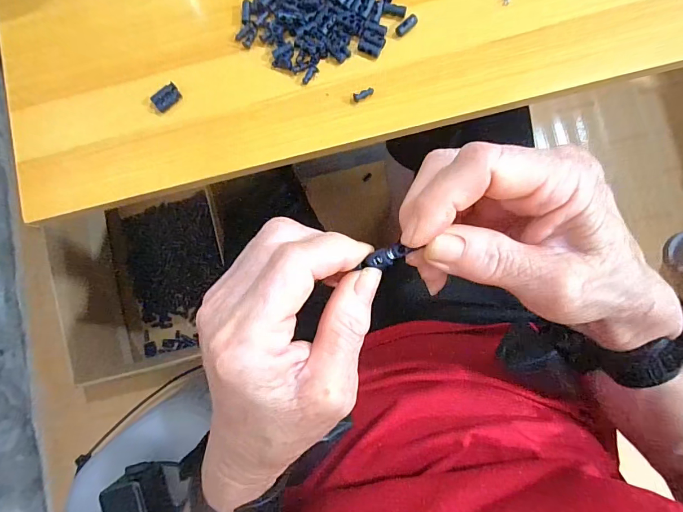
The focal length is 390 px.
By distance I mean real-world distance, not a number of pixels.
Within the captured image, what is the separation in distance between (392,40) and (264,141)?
0.133m

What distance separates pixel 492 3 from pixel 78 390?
984 mm

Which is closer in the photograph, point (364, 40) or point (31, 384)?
point (364, 40)

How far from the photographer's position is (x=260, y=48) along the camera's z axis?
0.327 m

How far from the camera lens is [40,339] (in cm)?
83.0

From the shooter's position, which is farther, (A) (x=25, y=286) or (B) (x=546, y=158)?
(A) (x=25, y=286)

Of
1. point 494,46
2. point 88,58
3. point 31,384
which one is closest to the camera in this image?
point 494,46

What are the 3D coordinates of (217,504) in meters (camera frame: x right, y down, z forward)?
(-0.060, 0.121, 0.189)

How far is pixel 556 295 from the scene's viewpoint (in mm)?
156

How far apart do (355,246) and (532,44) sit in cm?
25.8

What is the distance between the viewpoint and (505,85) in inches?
12.03

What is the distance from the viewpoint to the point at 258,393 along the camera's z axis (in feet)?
0.482

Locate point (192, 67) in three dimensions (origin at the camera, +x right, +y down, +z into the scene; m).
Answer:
(-0.127, -0.160, 0.334)

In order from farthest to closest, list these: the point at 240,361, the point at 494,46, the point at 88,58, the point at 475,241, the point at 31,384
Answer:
the point at 31,384 → the point at 88,58 → the point at 494,46 → the point at 475,241 → the point at 240,361

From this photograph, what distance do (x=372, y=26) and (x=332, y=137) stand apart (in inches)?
3.77

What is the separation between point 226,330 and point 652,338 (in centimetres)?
21.5

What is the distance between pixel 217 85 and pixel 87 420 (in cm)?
83.3

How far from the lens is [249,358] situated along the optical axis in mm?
142

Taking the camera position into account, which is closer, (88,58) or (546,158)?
(546,158)

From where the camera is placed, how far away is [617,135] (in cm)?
77.9

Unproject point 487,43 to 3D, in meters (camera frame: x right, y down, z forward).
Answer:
(0.118, -0.172, 0.311)

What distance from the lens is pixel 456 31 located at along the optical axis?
31.4 cm

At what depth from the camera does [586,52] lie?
301 millimetres
